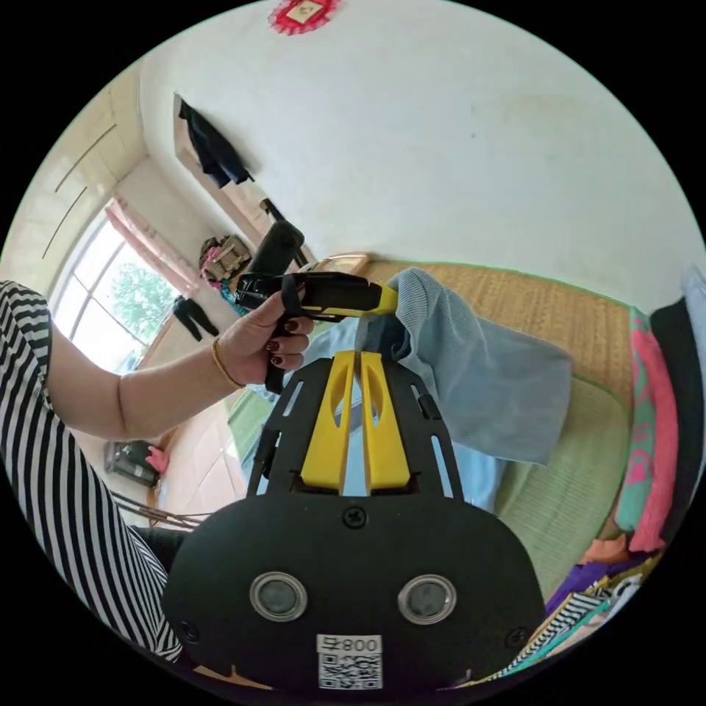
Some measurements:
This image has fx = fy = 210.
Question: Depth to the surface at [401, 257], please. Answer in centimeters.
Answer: 89.3

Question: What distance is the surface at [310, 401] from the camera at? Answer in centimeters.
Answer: 8.4

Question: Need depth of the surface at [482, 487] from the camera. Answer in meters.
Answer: 0.309

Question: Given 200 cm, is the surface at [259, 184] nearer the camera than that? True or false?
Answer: true

